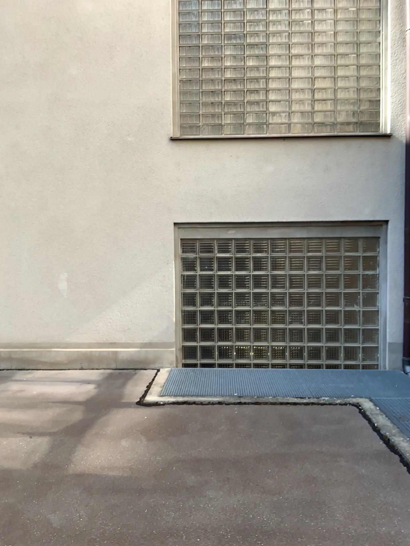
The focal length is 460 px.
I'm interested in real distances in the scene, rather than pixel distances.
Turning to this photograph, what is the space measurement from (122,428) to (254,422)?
1.04 meters

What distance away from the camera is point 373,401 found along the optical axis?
4059 mm

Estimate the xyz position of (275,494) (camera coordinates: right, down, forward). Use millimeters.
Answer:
(389, 1250, 2564)

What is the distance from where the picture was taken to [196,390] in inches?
175

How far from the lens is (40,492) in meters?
2.63

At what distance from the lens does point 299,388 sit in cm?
447

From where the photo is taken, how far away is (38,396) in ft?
14.0

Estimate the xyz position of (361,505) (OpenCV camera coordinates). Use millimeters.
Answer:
(828, 1252, 2451)

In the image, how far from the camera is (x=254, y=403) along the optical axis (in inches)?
162

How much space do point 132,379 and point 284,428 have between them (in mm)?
1879

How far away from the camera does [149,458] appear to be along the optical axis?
9.98 ft

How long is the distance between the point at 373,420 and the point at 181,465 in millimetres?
1633

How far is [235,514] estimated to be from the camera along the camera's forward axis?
7.84ft

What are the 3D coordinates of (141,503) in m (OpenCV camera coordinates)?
(-0.36, 1.27, 2.51)

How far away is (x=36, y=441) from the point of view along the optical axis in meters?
3.31
